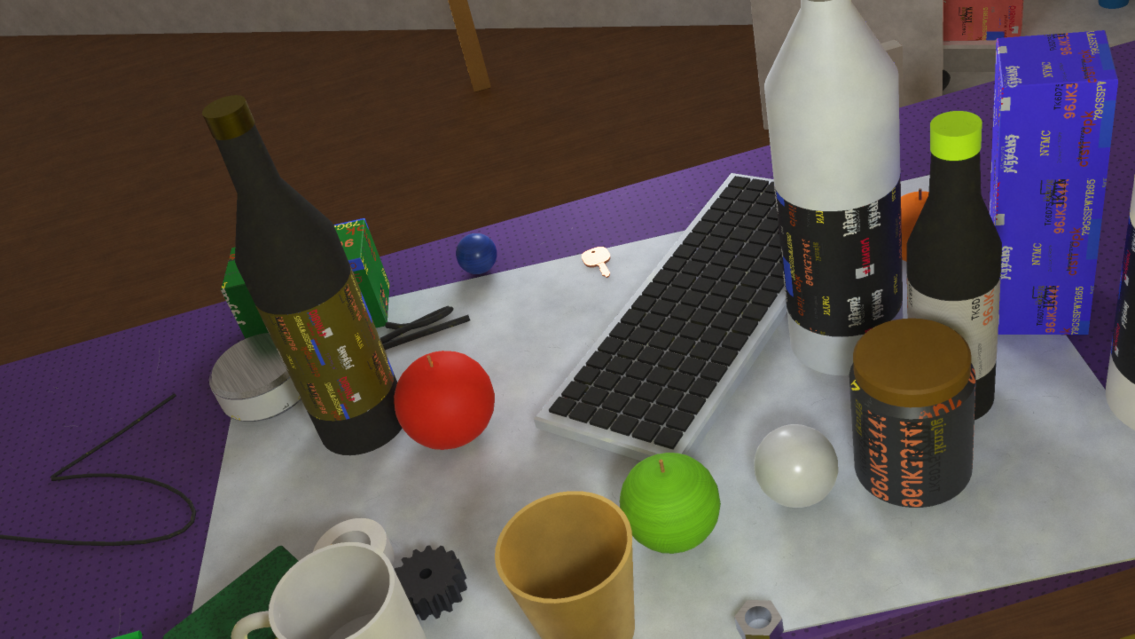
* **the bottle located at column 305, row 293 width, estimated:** 2.9 in
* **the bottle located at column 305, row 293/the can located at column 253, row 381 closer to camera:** the bottle
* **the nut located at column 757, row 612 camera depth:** 27.8 in
